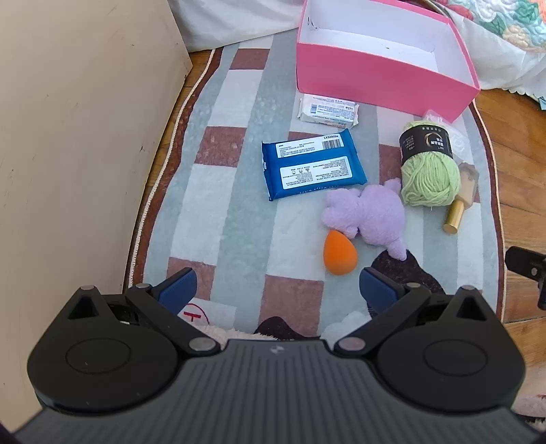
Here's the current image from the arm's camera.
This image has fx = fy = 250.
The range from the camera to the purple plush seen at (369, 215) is 28.6cm.
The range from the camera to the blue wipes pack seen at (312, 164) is 32.5cm.
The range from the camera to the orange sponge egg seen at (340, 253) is 28.0cm.
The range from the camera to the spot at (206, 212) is 33.0cm.
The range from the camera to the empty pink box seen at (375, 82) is 31.7cm.
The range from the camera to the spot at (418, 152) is 27.7cm.
